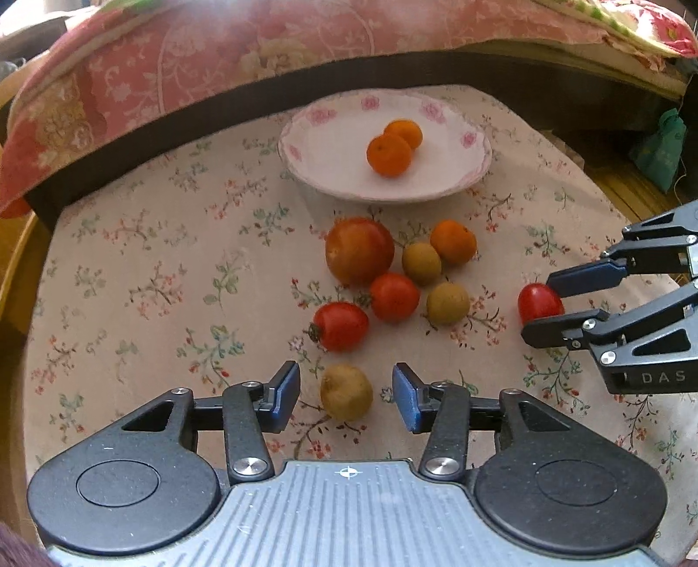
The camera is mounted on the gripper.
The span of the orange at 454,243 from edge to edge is 0.032 m.
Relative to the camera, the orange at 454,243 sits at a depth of 0.202 m.
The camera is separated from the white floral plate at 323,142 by 0.284 m.
